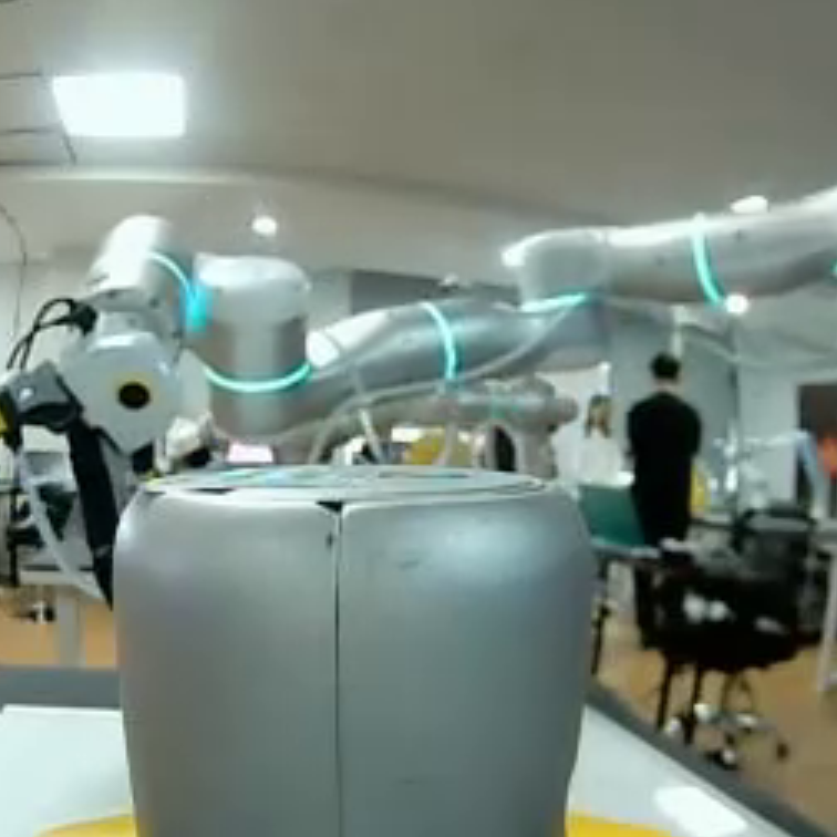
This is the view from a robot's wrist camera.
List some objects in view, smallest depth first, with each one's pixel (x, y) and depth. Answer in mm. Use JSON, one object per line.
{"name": "black office chair", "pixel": [725, 616], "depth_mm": 2220}
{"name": "green chair", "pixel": [609, 516], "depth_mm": 2550}

